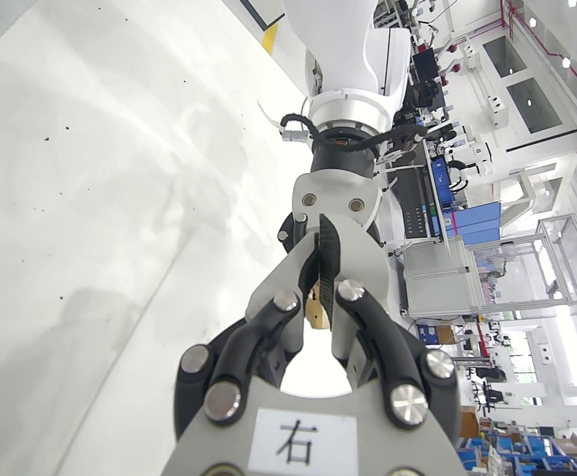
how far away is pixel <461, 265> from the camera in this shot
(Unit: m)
2.684 m
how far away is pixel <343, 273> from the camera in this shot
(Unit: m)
0.102 m
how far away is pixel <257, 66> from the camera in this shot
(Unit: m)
0.465 m
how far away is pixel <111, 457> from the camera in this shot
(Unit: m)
0.189 m
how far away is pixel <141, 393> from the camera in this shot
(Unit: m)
0.217 m
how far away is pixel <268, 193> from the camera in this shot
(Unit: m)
0.405 m
